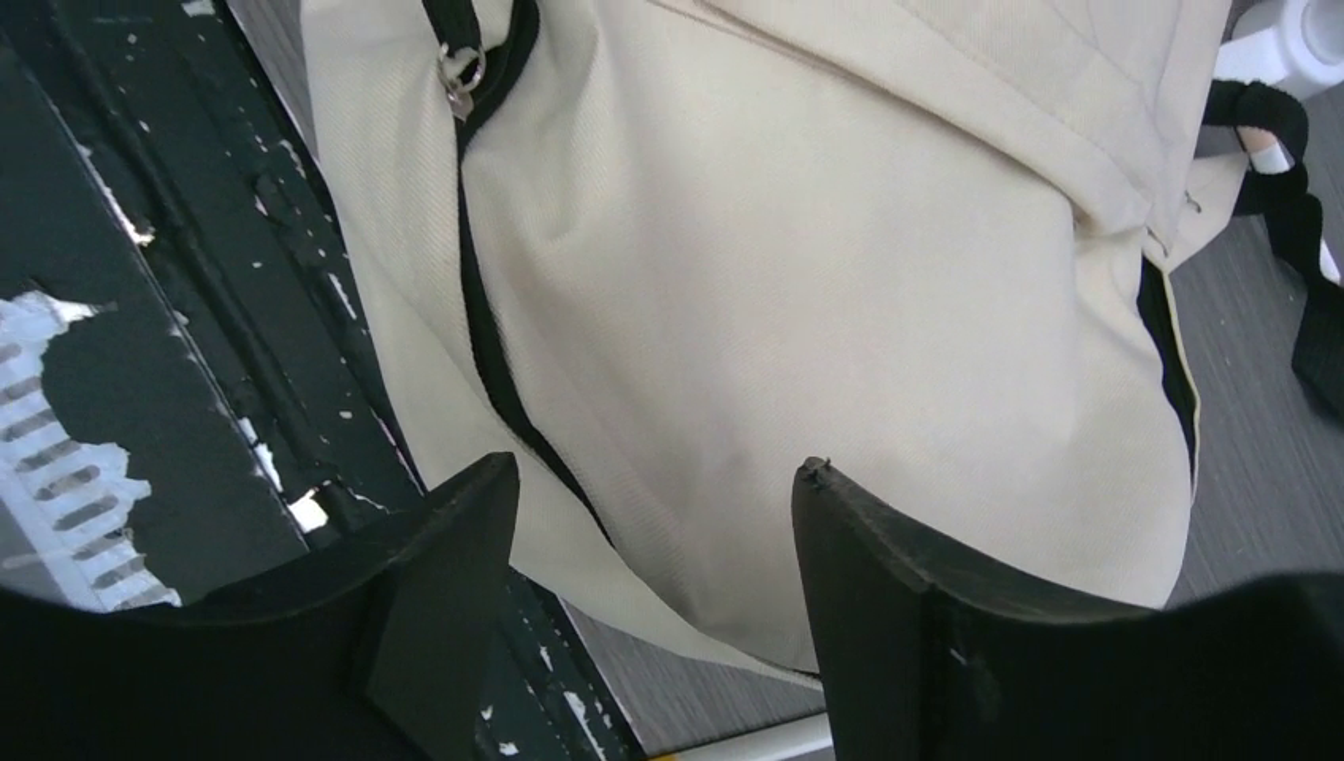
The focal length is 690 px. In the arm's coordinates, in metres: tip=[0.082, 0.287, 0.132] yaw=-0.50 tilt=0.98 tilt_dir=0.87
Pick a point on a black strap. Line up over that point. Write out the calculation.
Black strap: at (1257, 107)
Where the gripper would land: (619, 467)
Gap right in the image ~ 0.303 m
Gap up in the image ~ 0.155 m
Image right, in the arm's axes = (cos(yaw), sin(yaw)) = (cos(-0.50), sin(-0.50)) = (0.878, -0.479)
Image up, in the arm's axes = (-sin(yaw), cos(yaw)) = (0.479, 0.878)
Move = gap right * image right + gap up * image up = 0.303 * (0.878, -0.479) + 0.155 * (0.479, 0.878) = (0.340, -0.009) m
Goal = tip + move = (0.082, 0.287) + (0.340, -0.009) = (0.422, 0.278) m
Distance to move = sqrt(0.340**2 + (-0.009)**2) = 0.340 m
Lined up already (within 0.02 m)? 0.340 >= 0.02, so no
